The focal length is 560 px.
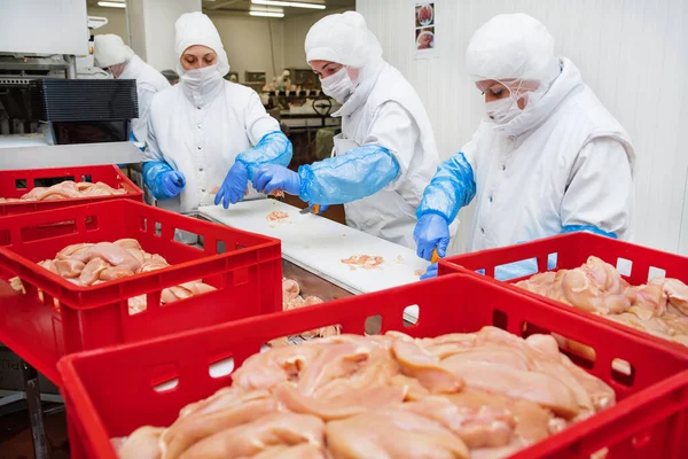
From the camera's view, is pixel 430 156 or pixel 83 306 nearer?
pixel 83 306

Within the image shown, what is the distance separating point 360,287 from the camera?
2.01 m

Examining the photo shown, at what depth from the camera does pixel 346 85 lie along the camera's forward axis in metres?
2.98

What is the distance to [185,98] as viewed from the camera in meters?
3.67

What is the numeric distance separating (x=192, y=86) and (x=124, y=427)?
2.97 meters

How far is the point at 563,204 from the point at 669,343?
1.26 meters

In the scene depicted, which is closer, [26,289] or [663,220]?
[26,289]

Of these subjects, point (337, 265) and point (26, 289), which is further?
point (337, 265)

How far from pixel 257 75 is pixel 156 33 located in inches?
379

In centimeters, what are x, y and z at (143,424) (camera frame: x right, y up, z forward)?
(-33, -32, 92)

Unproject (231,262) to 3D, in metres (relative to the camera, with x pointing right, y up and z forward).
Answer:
(-0.28, -0.08, 1.39)

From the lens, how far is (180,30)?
3484 mm

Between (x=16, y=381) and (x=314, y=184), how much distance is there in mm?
1664

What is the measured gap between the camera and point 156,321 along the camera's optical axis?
129 cm

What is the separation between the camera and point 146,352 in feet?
2.79

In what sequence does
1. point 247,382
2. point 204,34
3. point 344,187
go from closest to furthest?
point 247,382
point 344,187
point 204,34

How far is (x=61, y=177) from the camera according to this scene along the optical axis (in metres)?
3.14

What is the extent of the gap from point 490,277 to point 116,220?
1512mm

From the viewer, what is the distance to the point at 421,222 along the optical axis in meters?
2.29

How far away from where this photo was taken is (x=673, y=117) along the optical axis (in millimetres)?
2760

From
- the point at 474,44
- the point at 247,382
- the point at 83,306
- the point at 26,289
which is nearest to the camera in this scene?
the point at 247,382

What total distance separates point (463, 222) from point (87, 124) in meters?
2.47

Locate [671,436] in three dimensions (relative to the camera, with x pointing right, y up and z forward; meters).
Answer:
(0.45, -0.29, 0.78)
